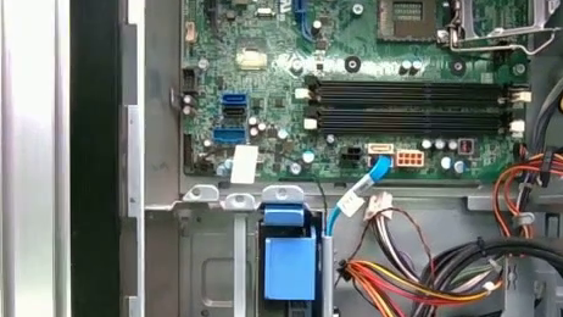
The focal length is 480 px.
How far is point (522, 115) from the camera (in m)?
0.32
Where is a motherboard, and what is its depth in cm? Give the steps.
Pixel: (327, 59)
Endpoints: (185, 48), (525, 51)
Size in the image = sqrt((525 - 185)^2 + (51 - 48)^2) = 340 px
Actual size ≈ 24.1 cm
Depth = focal length * actual size / size in the image = 480 * 24.1 / 340 = 34.0 cm
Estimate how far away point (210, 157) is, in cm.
34.1
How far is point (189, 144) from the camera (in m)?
0.34
